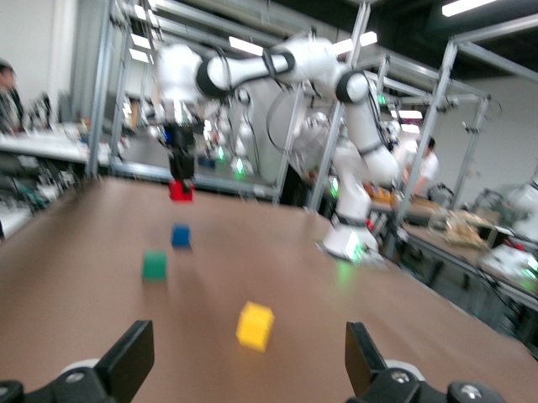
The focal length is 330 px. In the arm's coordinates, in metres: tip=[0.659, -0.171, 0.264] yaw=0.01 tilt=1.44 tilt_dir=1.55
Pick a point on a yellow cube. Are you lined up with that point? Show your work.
Yellow cube: pixel (256, 318)
Where the gripper would land if lowered straight down: below the picture
Error right in the picture ≈ 0.030 m
Error up in the picture ≈ 0.378 m
Picture right, in the arm's axes = (cos(yaw), sin(yaw)) = (cos(0.01), sin(0.01)) = (1.000, 0.010)
Picture up, in the arm's axes = (-sin(yaw), cos(yaw)) = (-0.010, 1.000)
Move = error right × picture right + error up × picture up = 0.030 × (1.000, 0.010) + 0.378 × (-0.010, 1.000) = (0.026, 0.378) m
Target = tip + move = (0.659, -0.171) + (0.026, 0.378) = (0.685, 0.207) m
Distance to move = √(0.026² + 0.378²) = 0.379 m
Lined up (within 0.02 m)? 0.379 ≥ 0.02, so no
